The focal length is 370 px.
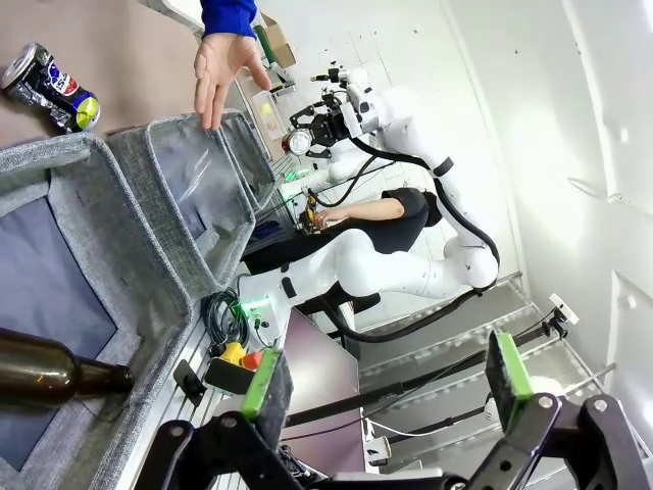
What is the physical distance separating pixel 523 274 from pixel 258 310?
11.254 feet

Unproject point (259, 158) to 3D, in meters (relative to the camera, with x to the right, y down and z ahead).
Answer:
(-0.185, -0.252, 0.979)

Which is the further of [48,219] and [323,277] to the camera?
[323,277]

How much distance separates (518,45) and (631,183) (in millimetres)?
1239

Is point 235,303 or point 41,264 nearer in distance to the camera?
point 41,264

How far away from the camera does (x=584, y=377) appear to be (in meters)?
2.57

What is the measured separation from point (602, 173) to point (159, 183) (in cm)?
236.8

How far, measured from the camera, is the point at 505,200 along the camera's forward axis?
11.119ft

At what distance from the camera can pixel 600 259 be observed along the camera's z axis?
82.63 inches

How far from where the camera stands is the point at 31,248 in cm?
26.3

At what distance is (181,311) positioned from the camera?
0.37 metres

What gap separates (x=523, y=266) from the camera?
3483mm

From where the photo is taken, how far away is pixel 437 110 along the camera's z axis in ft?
10.29

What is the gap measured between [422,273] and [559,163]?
2050mm

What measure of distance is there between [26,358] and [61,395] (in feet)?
0.14

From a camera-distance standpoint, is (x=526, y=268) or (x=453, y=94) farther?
(x=526, y=268)

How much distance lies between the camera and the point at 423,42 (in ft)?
9.56

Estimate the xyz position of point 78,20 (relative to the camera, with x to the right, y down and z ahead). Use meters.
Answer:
(-0.391, -0.360, 0.400)

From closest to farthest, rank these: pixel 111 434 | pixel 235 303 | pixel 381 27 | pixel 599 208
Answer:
pixel 111 434
pixel 235 303
pixel 599 208
pixel 381 27

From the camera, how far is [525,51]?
2028 millimetres

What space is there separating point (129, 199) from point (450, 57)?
3400 mm

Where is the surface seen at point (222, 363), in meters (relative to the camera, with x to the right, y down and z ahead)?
(-0.197, 0.214, 0.659)

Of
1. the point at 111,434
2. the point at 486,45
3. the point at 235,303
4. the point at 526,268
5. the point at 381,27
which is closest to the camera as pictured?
the point at 111,434
